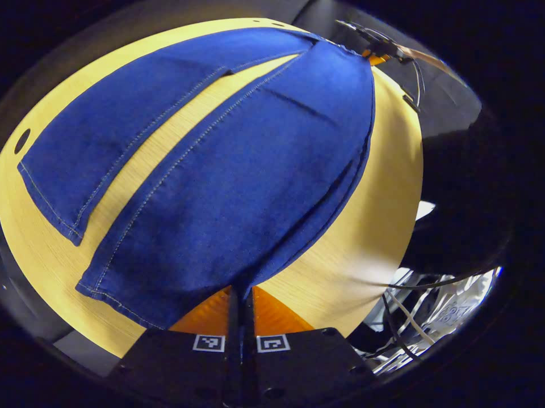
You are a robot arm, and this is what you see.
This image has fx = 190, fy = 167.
Q1. Distance of the spot at pixel <114, 226> relative to the spot at pixel <330, 107>?
[A] 1.006 m
[B] 0.393 m
[C] 0.246 m
[D] 0.629 m
A1. [C] 0.246 m

Q2. Going by depth from the camera, is the spot at pixel <318, 240> the nearer one relative to the spot at pixel <232, 272>?
[A] No
[B] Yes
A2. [A] No

Q3. In this picture, how far from the camera is the spot at pixel <255, 118>?
[A] 0.142 m
[B] 0.066 m
[C] 0.305 m
A3. [A] 0.142 m

Q4. Distance of the spot at pixel <292, 97> from the lens?
[A] 0.071 m
[B] 0.155 m
[C] 0.338 m
[D] 0.737 m
A4. [B] 0.155 m

